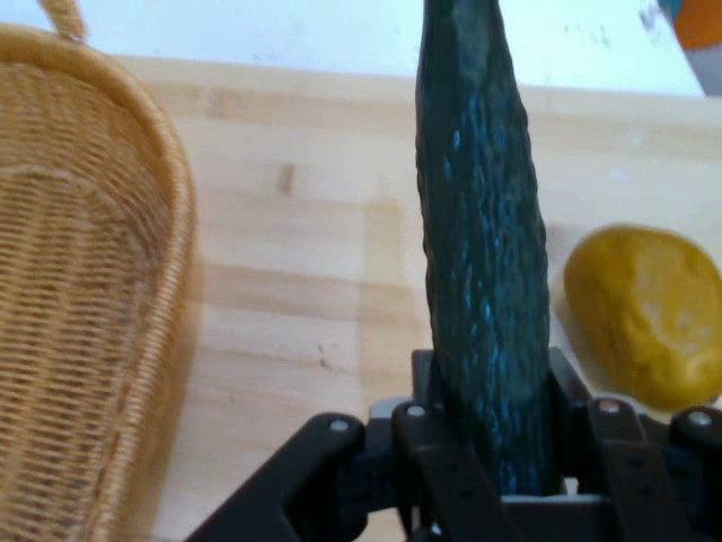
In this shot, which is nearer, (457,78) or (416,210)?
(457,78)

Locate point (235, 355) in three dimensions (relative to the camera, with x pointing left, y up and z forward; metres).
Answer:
(0.068, -0.045, 0.365)

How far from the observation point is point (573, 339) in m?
0.351

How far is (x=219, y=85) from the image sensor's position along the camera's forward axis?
17.48 inches

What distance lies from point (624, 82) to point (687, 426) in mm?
350

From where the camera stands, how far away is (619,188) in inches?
15.28

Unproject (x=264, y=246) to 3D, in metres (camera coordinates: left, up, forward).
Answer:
(0.056, 0.014, 0.391)

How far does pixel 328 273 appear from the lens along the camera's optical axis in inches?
15.00

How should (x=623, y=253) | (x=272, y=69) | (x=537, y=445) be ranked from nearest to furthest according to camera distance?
(x=537, y=445)
(x=623, y=253)
(x=272, y=69)

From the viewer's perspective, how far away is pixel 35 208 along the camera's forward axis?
39.7 centimetres

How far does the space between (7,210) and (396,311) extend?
232 mm

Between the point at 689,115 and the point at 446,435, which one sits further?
the point at 689,115

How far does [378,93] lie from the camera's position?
1.414 feet

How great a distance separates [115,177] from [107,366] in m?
0.111

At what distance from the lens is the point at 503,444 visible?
0.149 m

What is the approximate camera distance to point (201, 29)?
19.17 inches

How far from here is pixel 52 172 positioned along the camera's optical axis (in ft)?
1.325

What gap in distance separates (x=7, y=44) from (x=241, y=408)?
229mm

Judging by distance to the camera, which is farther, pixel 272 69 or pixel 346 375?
pixel 272 69

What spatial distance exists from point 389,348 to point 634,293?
12.3 centimetres

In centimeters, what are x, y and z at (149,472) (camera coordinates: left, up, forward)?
(10.5, -10.0, 34.1)

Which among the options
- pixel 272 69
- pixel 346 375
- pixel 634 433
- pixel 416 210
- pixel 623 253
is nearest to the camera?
pixel 634 433

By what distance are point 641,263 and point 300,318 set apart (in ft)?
0.568
